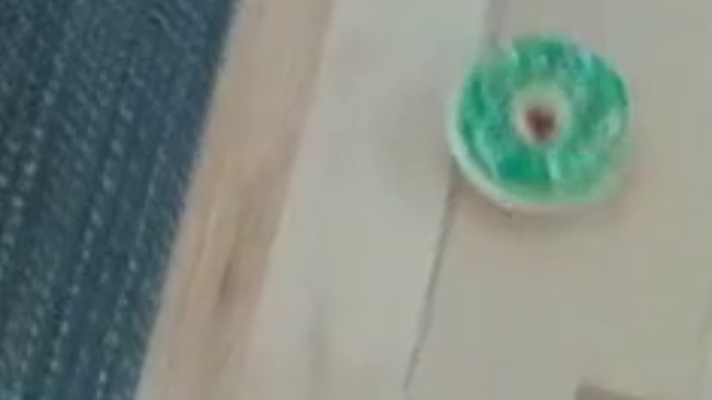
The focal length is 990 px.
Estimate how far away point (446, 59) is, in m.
0.28
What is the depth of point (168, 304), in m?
0.27
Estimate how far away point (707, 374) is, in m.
0.26
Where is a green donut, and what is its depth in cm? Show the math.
Location: (543, 146)
Edge pixels: (452, 122), (625, 122)
Span in the image = 625 − 452 = 173 px
Actual span ≈ 4.5 cm
Depth = focal length × actual span ÷ span in the image = 990 × 4.5 ÷ 173 = 25.8 cm
